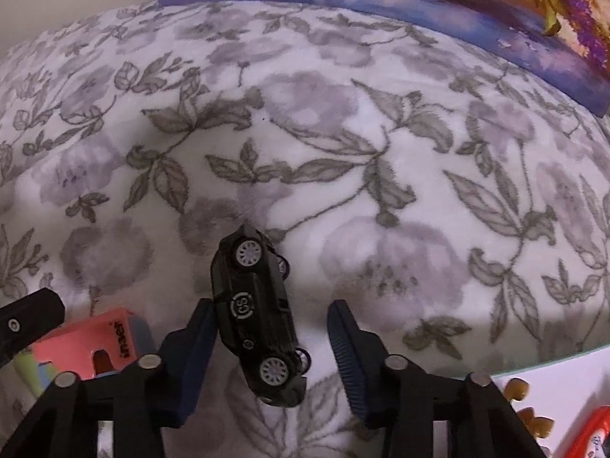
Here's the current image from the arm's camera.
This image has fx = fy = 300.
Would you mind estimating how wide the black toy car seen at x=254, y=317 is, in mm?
My estimate is 28 mm.
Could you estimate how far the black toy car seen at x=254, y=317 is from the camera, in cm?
It's about 10.2 cm away.
